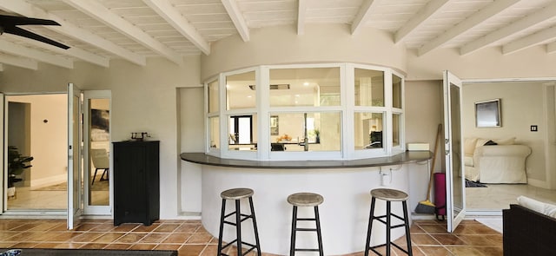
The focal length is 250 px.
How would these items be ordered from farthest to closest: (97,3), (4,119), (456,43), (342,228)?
(4,119) > (456,43) > (342,228) > (97,3)

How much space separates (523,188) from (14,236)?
823 cm

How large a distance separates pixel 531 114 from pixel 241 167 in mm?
6091

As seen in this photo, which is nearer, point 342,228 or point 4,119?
point 342,228

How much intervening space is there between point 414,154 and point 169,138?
3.39 m

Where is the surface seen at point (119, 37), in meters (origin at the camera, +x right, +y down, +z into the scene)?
(-1.88, -1.07, 3.02)

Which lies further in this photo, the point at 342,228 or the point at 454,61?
the point at 454,61

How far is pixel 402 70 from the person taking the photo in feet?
10.6

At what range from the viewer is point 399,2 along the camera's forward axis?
235 centimetres

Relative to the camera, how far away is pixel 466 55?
347 centimetres

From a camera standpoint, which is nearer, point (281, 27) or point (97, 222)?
point (281, 27)

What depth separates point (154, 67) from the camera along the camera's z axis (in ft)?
12.3

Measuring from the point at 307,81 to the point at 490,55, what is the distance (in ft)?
8.50

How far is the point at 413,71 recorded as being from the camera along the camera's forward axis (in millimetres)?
3523

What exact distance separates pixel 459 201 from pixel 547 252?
178 centimetres

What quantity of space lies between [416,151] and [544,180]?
354 centimetres

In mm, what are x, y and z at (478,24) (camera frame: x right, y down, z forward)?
(1950, -1007, 2482)

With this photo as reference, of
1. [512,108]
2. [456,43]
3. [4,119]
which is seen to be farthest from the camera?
[512,108]

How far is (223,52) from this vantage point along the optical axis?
3.14 metres

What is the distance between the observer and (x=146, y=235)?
3164mm

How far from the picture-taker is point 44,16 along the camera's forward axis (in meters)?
2.29

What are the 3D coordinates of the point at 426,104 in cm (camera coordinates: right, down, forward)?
(215, -34, 370)

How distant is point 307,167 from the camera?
2477 mm
